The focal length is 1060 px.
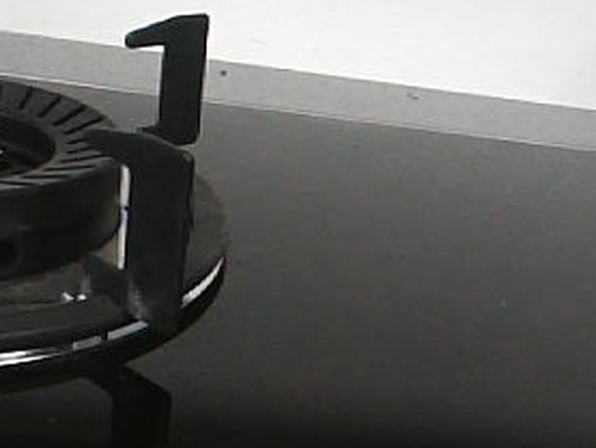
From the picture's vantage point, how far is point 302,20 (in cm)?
56.8

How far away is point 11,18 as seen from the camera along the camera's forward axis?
22.13 inches

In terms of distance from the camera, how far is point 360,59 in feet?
1.896

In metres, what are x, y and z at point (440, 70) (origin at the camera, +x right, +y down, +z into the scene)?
(0.078, -0.084, 0.582)

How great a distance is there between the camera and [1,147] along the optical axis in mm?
344

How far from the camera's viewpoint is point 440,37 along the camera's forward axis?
22.63 inches

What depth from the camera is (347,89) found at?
0.561 m

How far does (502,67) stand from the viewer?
582mm

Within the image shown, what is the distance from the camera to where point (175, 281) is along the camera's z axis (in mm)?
272

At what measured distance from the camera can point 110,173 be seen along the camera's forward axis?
1.034 ft
